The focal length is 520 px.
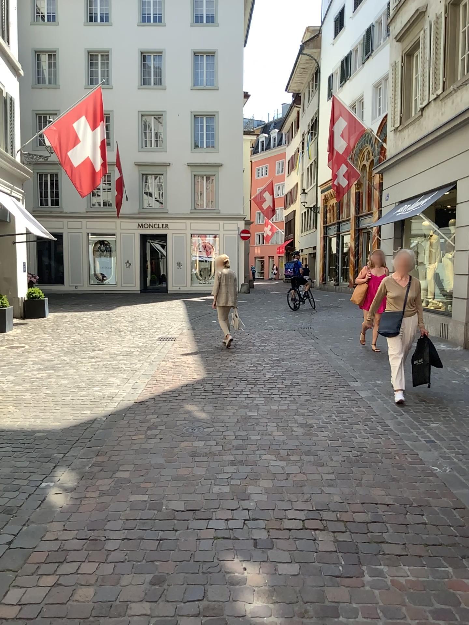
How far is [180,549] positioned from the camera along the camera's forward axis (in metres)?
2.74

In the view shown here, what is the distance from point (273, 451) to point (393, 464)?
2.98 ft

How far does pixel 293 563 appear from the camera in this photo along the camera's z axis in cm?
261

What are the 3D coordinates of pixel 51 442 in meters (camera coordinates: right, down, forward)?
(-1.55, 1.10, 4.37)

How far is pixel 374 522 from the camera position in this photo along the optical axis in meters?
3.05

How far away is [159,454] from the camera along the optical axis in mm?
4055

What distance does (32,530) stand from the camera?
2982 mm

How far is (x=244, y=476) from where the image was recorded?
11.9 ft

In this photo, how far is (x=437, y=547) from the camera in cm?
281

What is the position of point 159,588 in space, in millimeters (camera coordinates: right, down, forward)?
(-358, 1296, 2428)

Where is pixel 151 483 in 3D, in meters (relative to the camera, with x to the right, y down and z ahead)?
(-0.57, 1.17, 3.54)

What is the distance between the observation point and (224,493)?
133 inches

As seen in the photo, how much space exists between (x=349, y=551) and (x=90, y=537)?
1409mm

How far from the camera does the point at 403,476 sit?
12.2ft
